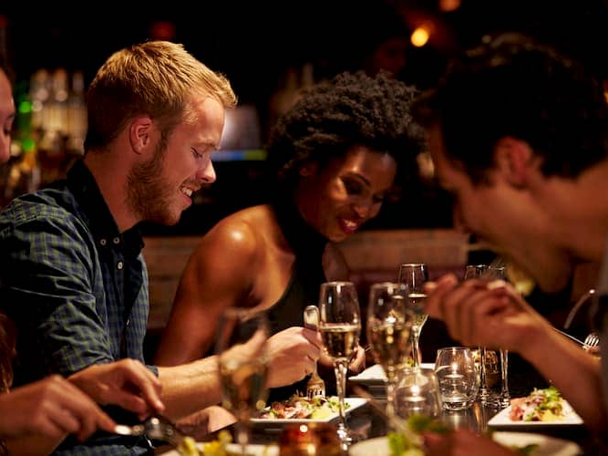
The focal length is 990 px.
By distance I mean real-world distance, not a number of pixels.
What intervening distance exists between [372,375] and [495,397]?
465 millimetres

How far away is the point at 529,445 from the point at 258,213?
75.1 inches

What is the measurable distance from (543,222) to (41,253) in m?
1.16

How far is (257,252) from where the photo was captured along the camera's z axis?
323 cm

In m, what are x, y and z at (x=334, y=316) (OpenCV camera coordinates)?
(0.06, 0.18, 2.03)

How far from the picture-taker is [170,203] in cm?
270

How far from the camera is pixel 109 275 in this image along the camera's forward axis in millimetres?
2470

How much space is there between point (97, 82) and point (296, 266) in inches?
40.3

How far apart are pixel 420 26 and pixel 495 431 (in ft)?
17.6

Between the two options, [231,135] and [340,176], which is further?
[231,135]

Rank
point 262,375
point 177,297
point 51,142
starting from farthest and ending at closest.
1. point 51,142
2. point 177,297
3. point 262,375

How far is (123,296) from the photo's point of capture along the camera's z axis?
2539 millimetres

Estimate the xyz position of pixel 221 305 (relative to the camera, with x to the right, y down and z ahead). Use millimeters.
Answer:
(-254, 239, 3083)

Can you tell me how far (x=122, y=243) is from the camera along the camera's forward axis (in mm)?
2543

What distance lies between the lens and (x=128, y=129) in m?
2.57

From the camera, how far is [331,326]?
204cm

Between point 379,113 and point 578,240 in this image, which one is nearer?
point 578,240

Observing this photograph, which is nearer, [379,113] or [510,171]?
[510,171]

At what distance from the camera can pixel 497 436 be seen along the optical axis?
179cm

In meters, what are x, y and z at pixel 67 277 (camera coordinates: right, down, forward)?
(-0.53, 0.11, 2.21)

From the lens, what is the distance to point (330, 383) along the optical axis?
3.14 meters

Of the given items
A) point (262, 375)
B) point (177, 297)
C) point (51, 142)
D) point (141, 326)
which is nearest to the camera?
point (262, 375)

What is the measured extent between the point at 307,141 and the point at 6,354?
1.66m
